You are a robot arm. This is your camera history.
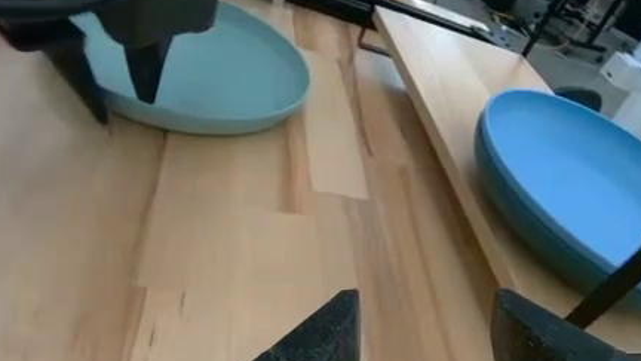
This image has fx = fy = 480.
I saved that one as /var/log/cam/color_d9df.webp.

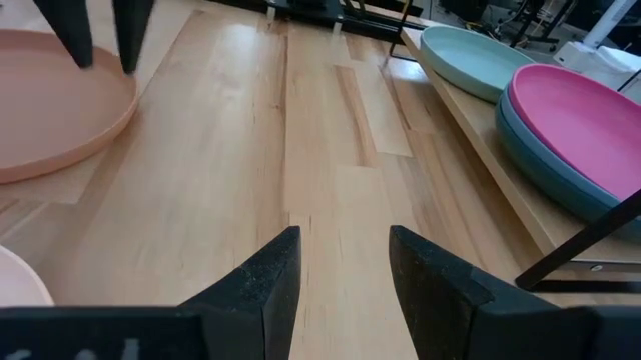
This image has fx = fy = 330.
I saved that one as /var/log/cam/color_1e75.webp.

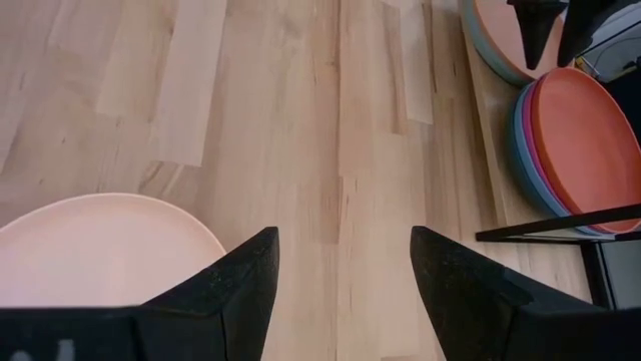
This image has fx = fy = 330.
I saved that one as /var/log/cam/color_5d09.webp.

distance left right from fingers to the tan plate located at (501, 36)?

0.224 meters to the right

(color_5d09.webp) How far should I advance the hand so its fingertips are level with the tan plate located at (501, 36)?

~0.358 meters

